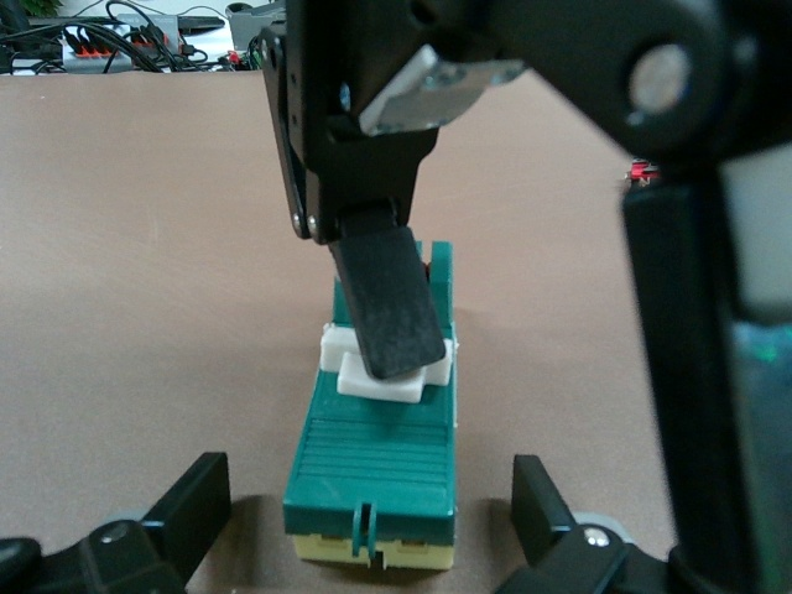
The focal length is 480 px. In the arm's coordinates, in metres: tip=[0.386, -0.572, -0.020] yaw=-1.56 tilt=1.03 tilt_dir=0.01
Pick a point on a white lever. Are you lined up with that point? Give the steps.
White lever: pixel (381, 387)
Where the gripper would land if lowered straight down: (369, 483)
Error right in the image ≈ 0.006 m
Error up in the image ≈ -0.001 m
Image right, in the arm's axes = (cos(yaw), sin(yaw)) = (cos(-1.56), sin(-1.56)) = (0.011, -1.000)
Image up, in the arm's axes = (-sin(yaw), cos(yaw)) = (1.000, 0.011)
Move = error right * image right + error up * image up = 0.006 * (0.011, -1.000) + (-0.001) * (1.000, 0.011) = (-0.001, -0.006) m
New position = tip + move = (0.386, -0.572) + (-0.001, -0.006) = (0.385, -0.578) m
Distance to move = sqrt((-0.001)^2 + (-0.006)^2) = 0.006 m
Lined up (within 0.02 m)? 0.006 < 0.02, so yes
